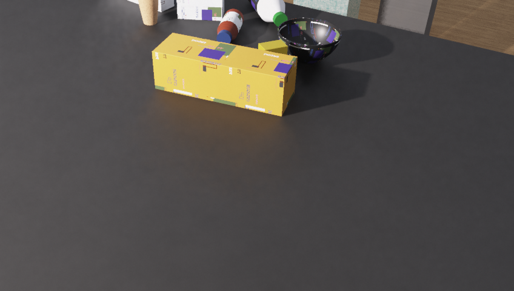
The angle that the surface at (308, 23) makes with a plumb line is 14°.
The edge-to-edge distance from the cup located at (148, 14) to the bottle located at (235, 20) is 15 centimetres.
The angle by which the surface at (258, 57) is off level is 0°.
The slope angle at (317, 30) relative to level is 64°.
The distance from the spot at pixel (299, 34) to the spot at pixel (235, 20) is 14 centimetres.
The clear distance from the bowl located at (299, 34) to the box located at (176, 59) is 8 centimetres.
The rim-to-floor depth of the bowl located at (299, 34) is 6 centimetres.
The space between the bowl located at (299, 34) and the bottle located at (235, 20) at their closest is 10 centimetres.
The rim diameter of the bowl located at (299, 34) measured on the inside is 12 centimetres.
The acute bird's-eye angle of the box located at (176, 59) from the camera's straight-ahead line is 73°.
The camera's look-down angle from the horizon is 37°.
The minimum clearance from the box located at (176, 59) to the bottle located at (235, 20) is 11 centimetres.
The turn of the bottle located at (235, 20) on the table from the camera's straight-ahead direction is 8°.
